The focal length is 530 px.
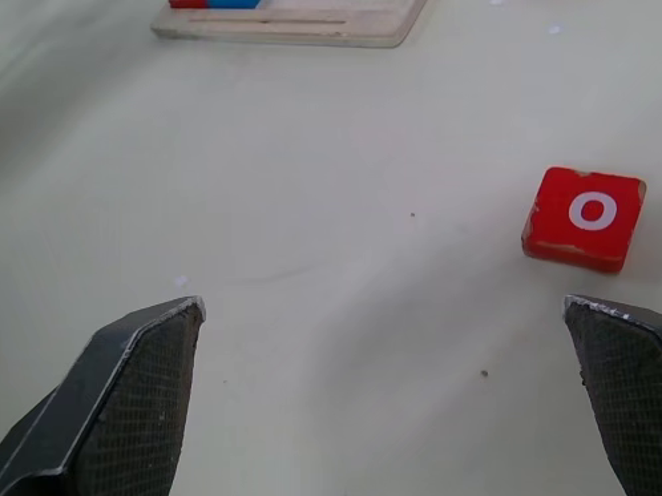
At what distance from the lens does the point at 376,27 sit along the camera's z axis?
0.246m

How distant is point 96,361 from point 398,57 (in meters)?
0.201

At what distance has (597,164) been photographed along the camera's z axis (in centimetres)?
16.8

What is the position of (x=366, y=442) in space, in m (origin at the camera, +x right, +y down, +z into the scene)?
(0.010, 0.057, 0.150)

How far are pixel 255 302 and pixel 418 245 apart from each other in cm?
6.2

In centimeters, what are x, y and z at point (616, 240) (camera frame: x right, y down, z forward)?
(8.2, -0.2, 14.8)

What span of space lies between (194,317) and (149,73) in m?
0.243

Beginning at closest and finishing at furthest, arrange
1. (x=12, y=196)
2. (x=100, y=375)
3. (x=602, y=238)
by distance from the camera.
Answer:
(x=100, y=375), (x=602, y=238), (x=12, y=196)

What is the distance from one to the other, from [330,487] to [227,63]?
21.7cm

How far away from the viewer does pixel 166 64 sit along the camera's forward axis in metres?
0.300

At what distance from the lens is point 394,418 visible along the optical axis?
151 millimetres

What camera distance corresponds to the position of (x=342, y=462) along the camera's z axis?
0.149 metres

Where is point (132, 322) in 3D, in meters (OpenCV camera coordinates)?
(-0.030, 0.011, 0.080)

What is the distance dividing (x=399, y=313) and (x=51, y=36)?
33.9 centimetres

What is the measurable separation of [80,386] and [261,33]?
0.826 feet

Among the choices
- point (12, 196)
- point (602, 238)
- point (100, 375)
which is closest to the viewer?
point (100, 375)

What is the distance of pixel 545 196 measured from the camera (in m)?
0.162

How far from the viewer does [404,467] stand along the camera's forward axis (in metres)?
0.141

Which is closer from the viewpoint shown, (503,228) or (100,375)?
(100,375)

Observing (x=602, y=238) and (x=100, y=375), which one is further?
(x=602, y=238)

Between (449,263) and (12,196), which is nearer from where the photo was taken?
(449,263)

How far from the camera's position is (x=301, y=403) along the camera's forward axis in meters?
0.163

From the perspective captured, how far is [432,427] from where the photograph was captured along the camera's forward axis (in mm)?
145
